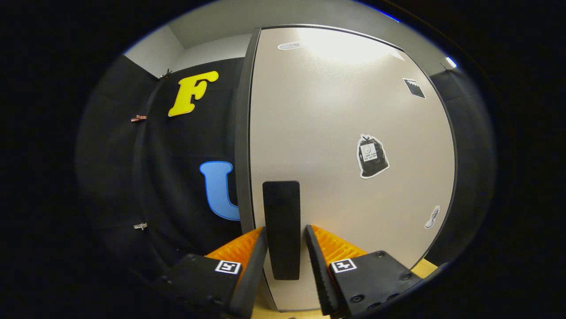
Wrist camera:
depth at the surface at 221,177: 23.1in
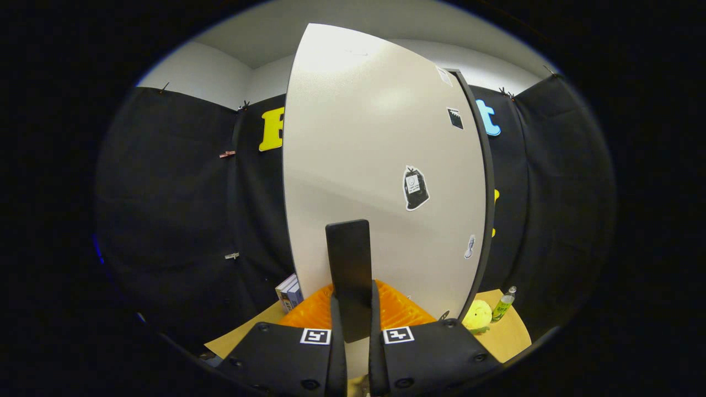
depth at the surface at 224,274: 29.9in
